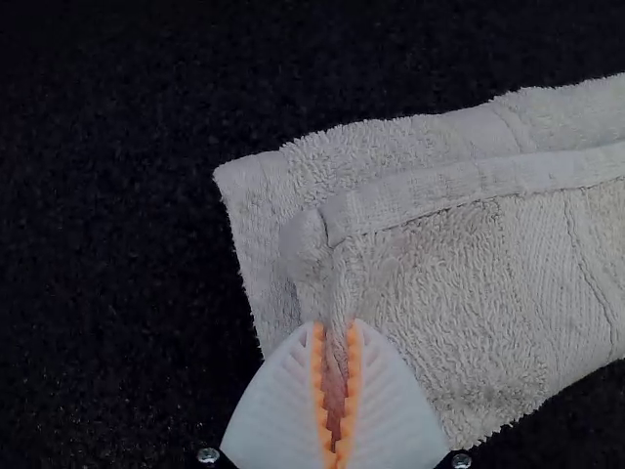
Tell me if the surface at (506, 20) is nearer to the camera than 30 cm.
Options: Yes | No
Yes
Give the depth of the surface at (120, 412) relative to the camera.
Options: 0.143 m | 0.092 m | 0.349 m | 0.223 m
0.143 m
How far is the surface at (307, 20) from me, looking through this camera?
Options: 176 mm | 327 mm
176 mm
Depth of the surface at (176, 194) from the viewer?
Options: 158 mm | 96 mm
158 mm
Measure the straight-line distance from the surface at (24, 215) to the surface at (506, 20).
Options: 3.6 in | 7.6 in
7.6 in
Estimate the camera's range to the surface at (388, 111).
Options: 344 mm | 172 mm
172 mm
